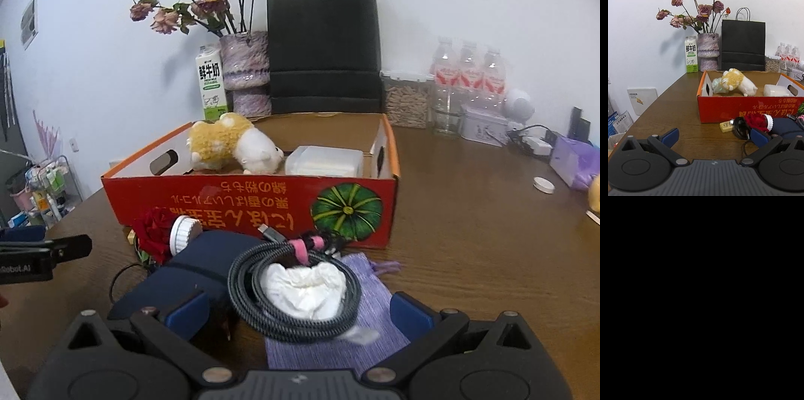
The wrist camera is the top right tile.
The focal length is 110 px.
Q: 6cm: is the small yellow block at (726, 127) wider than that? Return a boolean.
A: false
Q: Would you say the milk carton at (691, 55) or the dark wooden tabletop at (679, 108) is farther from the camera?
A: the milk carton
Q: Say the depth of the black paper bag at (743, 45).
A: 57.6cm
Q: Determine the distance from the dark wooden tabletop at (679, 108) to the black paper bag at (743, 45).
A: 49.9cm
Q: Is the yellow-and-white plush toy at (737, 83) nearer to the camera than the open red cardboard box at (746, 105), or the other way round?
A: the open red cardboard box
